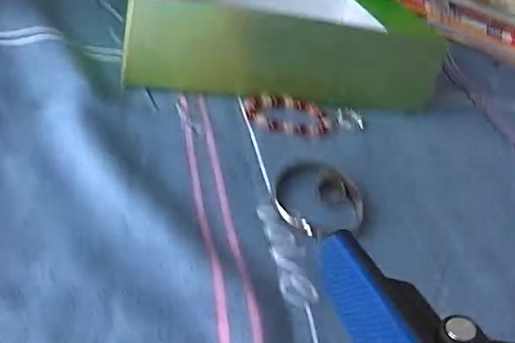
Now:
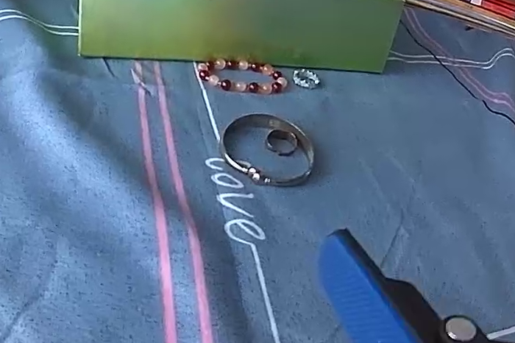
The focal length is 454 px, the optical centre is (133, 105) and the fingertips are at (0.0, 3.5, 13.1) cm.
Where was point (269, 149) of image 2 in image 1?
[319, 200]
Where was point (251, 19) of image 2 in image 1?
[296, 54]
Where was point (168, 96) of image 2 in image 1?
[216, 136]
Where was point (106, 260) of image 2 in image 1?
[163, 322]
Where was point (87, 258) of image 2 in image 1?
[143, 320]
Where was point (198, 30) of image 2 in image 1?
[243, 63]
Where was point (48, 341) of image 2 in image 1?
out of view
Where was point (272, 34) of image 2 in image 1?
[317, 70]
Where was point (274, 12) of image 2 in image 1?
[320, 49]
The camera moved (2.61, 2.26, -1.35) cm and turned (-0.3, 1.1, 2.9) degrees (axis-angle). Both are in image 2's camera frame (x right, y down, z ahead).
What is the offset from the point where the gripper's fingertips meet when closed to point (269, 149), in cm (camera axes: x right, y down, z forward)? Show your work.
Match in image 1: (319, 200)
Lens distortion: too large to triangulate
Estimated depth ~ 26.8 cm
Right of the camera ~ 8.3 cm
Down from the camera ~ 2.7 cm
Offset = (right, down, depth) - fingertips = (8.3, 2.7, 26.8) - (0.0, 3.5, 13.1) = (8.3, -0.8, 13.7) cm
If I closed now, would that point be between the fingertips? no
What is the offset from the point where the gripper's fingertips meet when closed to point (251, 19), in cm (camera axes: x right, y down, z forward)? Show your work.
Match in image 1: (296, 54)
Lens distortion: too large to triangulate
Estimated depth ~ 33.7 cm
Right of the camera ~ 9.0 cm
Down from the camera ~ -6.6 cm
Offset = (right, down, depth) - fingertips = (9.0, -6.6, 33.7) - (0.0, 3.5, 13.1) = (9.0, -10.1, 20.6) cm
If I closed now, would that point be between the fingertips? no
